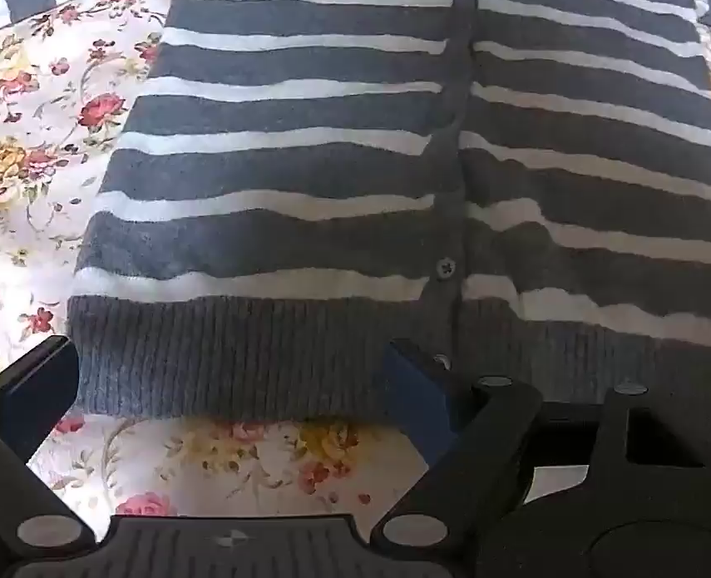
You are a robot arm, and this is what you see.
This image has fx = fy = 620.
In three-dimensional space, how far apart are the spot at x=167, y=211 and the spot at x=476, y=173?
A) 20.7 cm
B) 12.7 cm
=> B
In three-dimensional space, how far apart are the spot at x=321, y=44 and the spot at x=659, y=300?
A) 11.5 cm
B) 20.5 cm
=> B
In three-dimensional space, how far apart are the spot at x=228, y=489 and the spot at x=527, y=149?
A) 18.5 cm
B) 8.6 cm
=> A
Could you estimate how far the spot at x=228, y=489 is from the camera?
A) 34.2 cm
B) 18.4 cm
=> B
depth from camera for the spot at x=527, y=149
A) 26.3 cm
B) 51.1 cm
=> A
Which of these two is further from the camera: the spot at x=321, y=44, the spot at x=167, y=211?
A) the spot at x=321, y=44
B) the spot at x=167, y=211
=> A
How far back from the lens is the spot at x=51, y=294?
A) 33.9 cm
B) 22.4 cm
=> B
